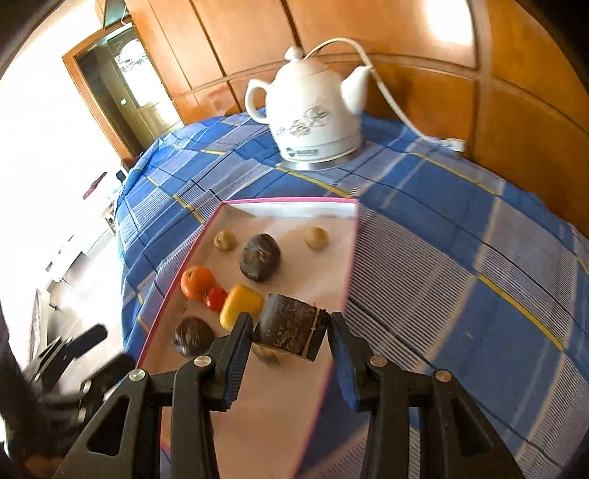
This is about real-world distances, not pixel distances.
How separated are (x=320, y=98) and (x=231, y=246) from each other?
233 mm

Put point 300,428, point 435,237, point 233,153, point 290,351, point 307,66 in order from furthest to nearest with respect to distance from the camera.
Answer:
point 233,153 > point 307,66 > point 435,237 > point 300,428 > point 290,351

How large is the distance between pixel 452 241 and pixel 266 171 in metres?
0.306

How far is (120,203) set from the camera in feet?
1.895

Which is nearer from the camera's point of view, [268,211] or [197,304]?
[197,304]

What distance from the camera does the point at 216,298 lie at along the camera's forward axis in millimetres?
217

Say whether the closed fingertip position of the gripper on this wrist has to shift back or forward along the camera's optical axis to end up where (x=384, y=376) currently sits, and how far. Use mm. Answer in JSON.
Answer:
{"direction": "back", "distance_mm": 61}

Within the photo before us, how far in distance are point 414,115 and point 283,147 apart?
25.6 cm

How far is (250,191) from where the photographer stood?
34.7cm

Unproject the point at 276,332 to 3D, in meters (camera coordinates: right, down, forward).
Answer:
(-0.006, 0.035, 0.101)

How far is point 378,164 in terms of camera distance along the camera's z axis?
0.309 metres

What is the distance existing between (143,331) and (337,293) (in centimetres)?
24.6

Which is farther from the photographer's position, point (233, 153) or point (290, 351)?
point (233, 153)

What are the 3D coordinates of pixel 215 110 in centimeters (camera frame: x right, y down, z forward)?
(-33.5, -65.8, 81.9)

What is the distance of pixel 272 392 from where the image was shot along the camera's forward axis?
0.553 ft

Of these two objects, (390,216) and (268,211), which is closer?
(390,216)

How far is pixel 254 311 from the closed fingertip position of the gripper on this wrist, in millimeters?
84

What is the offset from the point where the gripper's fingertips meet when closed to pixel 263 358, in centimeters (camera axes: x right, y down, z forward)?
(-2.4, 5.0, 5.0)

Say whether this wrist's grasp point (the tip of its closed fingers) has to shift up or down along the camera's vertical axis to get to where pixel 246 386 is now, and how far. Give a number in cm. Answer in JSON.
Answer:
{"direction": "down", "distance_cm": 7.9}

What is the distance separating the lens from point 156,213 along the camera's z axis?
0.390 metres

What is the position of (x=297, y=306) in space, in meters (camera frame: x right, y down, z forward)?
(0.003, 0.023, 0.104)

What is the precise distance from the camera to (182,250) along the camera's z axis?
29.1cm

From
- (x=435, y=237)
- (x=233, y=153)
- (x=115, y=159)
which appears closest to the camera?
(x=435, y=237)

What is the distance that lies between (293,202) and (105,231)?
2.484 metres

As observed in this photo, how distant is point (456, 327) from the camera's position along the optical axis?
15.9 centimetres

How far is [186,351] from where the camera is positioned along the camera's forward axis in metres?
0.190

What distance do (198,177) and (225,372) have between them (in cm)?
43.4
